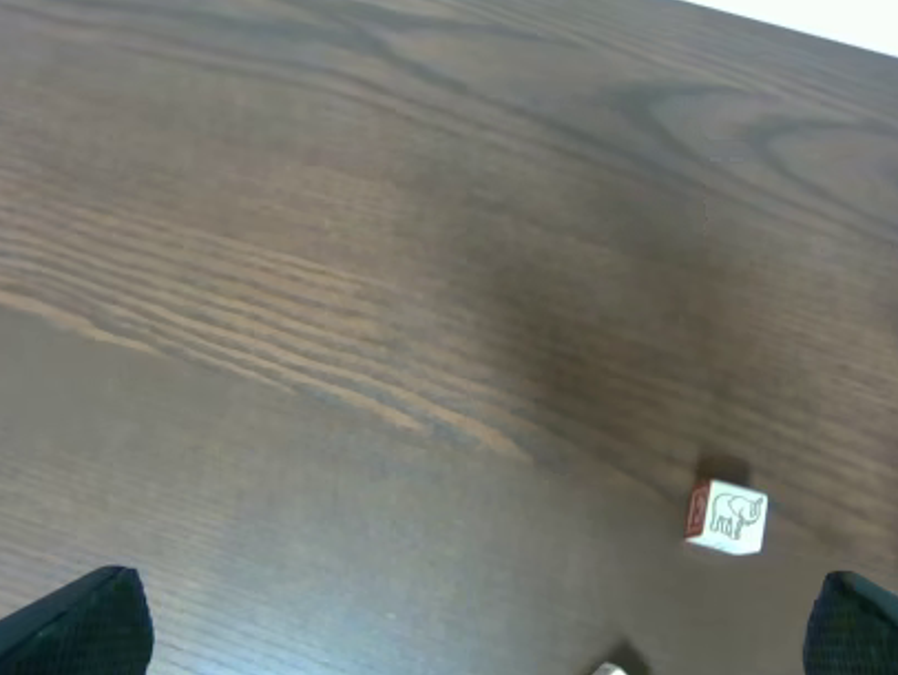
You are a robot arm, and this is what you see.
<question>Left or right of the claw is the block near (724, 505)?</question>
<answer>Right.</answer>
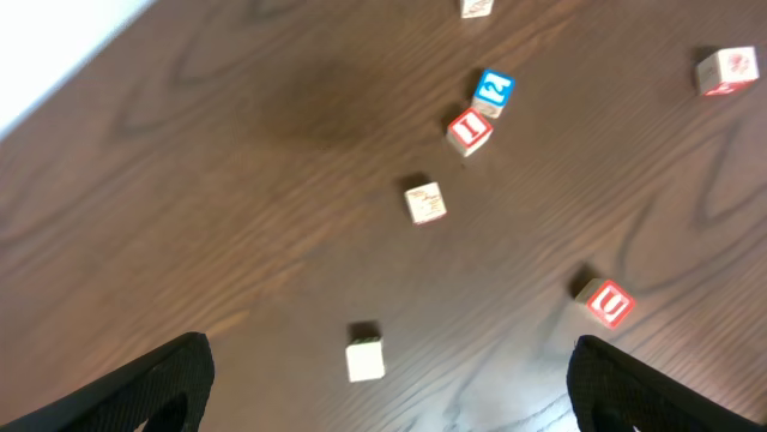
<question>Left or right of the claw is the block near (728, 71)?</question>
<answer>Right.</answer>
